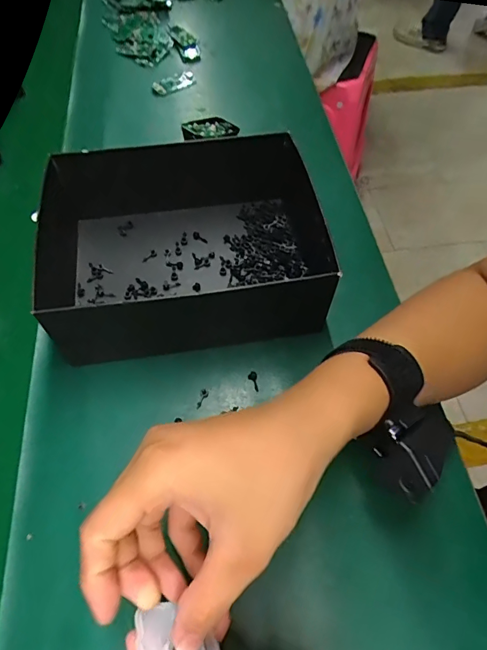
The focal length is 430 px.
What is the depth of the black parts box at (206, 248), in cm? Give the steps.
Edges: (34, 264), (339, 265)
Actual span ≈ 28.6 cm
Apparent span = √((339 − 34)² + (265 − 264)²) = 305 px
Depth = focal length × actual span / apparent span = 430 × 28.6 / 305 = 40.3 cm
